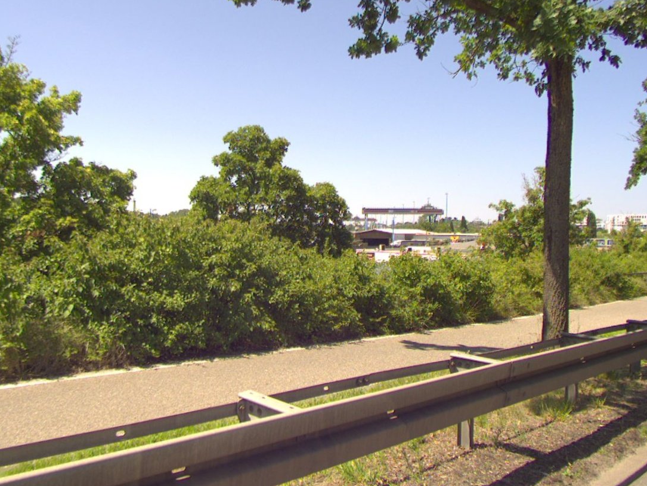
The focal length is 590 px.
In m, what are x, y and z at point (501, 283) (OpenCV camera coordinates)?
(3.91, 0.87, 13.73)

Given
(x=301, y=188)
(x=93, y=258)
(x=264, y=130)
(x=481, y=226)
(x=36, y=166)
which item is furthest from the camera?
(x=481, y=226)

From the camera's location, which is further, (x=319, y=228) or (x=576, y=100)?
(x=319, y=228)

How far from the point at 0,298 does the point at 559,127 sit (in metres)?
6.22

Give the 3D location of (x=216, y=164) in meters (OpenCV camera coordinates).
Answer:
(-3.14, -2.22, 17.21)

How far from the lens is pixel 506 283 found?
13.3 m

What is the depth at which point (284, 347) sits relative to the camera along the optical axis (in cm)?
770

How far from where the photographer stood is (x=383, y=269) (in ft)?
35.8

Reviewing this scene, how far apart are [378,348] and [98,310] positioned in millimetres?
3724

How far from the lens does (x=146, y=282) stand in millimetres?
7049

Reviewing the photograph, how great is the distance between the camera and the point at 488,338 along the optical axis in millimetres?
9833

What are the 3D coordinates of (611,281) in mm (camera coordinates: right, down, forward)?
(9106, 1188, 20199)

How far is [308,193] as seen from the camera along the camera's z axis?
17.7m

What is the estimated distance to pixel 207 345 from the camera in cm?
717

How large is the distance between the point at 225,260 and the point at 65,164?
3.86m

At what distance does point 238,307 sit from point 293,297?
1059 mm

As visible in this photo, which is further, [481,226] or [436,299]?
[481,226]

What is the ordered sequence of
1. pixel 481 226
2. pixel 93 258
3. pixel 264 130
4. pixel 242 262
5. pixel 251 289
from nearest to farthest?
1. pixel 93 258
2. pixel 242 262
3. pixel 251 289
4. pixel 264 130
5. pixel 481 226

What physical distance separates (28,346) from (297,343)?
3.65 meters

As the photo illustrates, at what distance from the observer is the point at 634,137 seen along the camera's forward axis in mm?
18603

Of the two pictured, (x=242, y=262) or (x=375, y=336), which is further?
(x=375, y=336)

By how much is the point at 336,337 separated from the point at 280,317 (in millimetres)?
1010

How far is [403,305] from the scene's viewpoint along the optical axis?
34.4 ft
